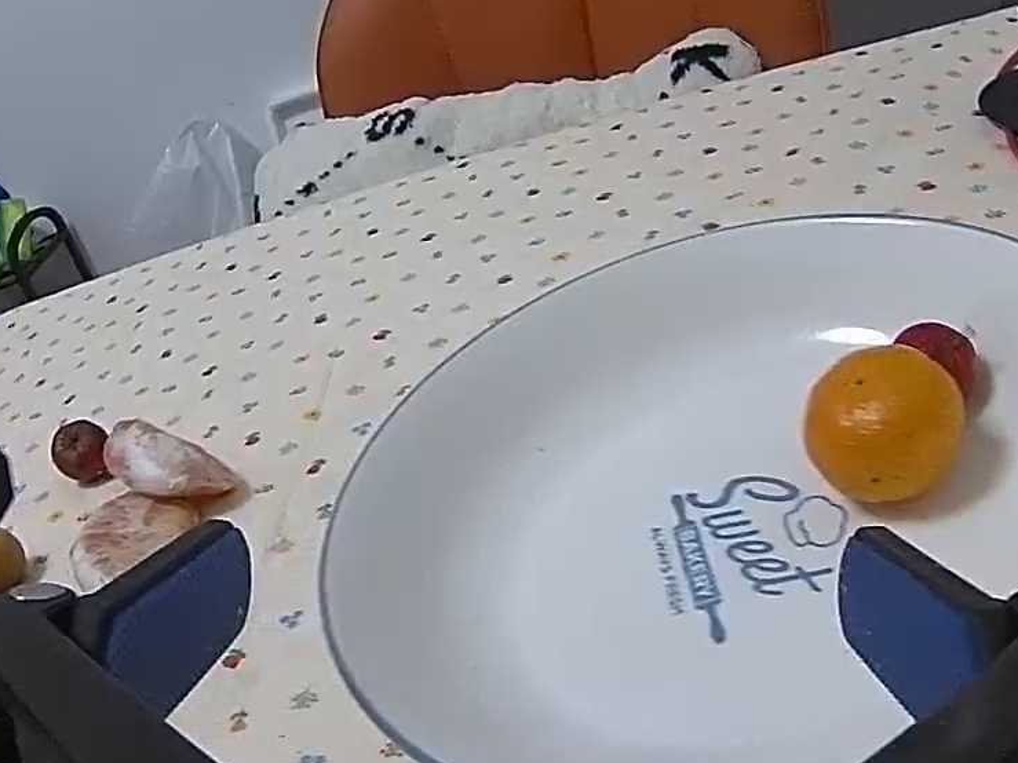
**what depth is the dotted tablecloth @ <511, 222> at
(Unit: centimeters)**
Looks like 48.4 centimeters.

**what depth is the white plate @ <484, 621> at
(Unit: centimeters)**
Looks like 25.0 centimeters.

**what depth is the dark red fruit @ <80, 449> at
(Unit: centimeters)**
Looks like 38.7 centimeters.

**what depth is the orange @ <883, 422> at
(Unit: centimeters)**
Looks like 22.9 centimeters.

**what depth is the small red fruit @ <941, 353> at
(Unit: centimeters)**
Looks like 25.5 centimeters.

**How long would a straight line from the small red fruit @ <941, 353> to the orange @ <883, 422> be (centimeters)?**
Roughly 3.8 centimeters in a straight line.

